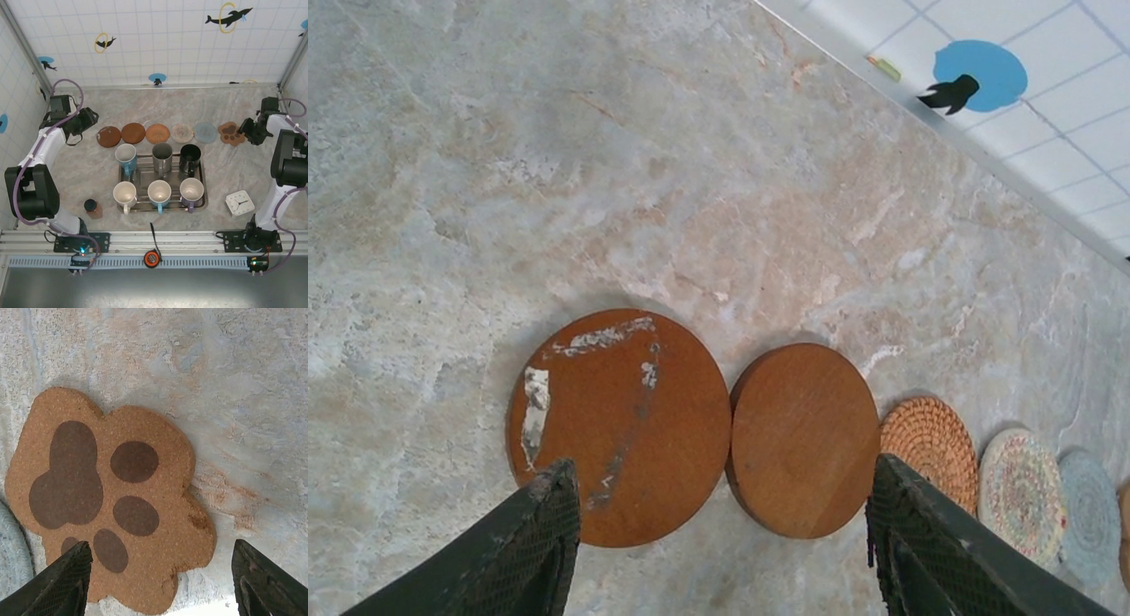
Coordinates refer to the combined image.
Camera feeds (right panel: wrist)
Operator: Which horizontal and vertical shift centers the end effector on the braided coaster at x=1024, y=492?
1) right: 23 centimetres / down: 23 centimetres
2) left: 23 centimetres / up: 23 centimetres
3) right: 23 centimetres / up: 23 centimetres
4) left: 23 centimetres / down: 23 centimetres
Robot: 1
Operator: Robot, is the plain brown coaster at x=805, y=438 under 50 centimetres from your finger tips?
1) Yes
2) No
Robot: 1
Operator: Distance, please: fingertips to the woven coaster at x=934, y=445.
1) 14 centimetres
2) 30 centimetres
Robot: 2
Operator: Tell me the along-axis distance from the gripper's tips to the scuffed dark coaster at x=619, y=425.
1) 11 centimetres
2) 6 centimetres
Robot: 1
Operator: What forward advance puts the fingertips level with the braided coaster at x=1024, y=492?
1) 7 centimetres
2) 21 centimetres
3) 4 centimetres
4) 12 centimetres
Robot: 2
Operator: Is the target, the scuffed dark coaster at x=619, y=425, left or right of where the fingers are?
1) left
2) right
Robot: 1
